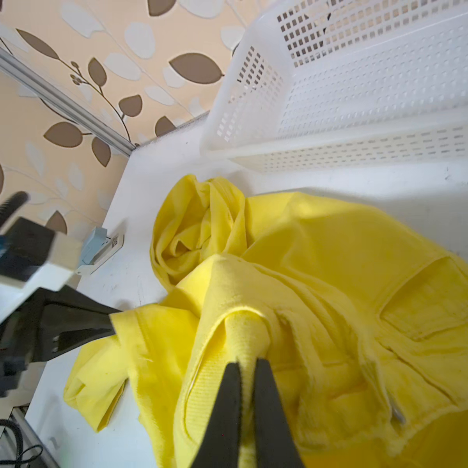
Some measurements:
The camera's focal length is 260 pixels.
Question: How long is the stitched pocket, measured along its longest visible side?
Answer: Looks like 6.6 centimeters.

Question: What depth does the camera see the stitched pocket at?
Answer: Roughly 21.6 centimeters.

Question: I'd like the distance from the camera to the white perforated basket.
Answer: The camera is 37.8 centimeters from the white perforated basket.

